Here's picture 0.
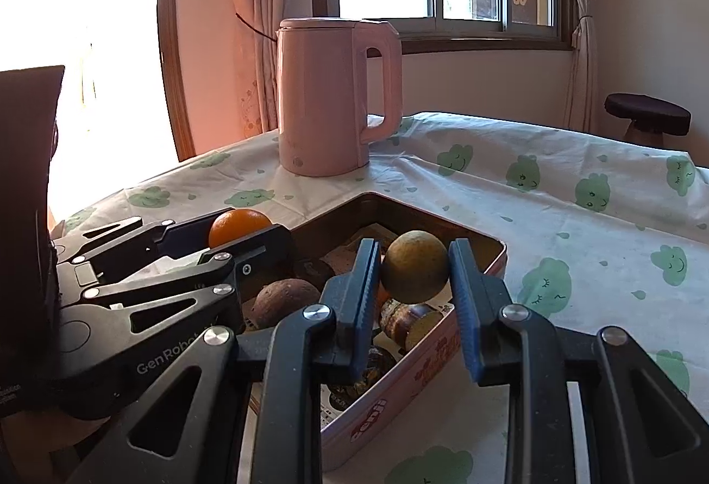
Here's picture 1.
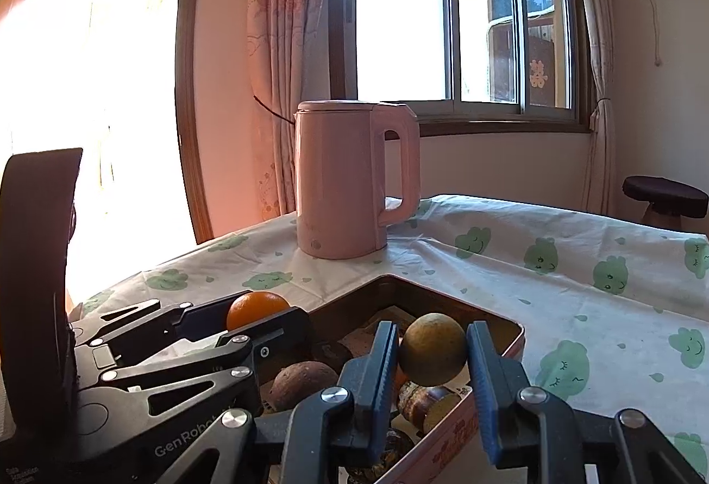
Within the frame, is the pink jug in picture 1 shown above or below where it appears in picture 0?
below
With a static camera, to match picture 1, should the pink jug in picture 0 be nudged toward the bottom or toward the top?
toward the bottom
